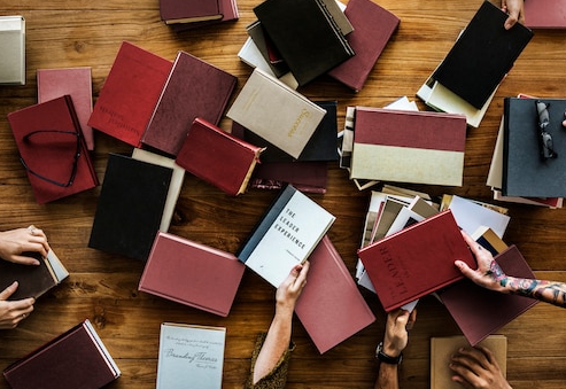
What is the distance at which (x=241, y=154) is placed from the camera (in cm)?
157

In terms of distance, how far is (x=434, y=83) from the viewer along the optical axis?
1.65m

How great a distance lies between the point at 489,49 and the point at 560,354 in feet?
3.33

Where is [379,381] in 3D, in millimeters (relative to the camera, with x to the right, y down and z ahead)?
(309, 597, 1724)

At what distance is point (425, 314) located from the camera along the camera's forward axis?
5.70 feet

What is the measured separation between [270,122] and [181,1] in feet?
1.51

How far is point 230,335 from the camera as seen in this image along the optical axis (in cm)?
176

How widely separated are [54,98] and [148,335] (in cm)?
82

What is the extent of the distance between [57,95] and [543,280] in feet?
5.34

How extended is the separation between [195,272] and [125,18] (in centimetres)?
84

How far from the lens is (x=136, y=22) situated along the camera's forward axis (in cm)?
170

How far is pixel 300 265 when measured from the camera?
1.66m

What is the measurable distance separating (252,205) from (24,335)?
85 cm

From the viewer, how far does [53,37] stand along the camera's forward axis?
172 centimetres

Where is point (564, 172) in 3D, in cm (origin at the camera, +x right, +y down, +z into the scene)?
(81, -6, 153)

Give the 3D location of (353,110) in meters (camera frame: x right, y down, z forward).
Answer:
(0.21, -0.26, 1.63)

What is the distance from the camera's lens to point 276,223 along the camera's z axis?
1658 millimetres

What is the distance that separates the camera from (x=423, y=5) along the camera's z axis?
168 centimetres
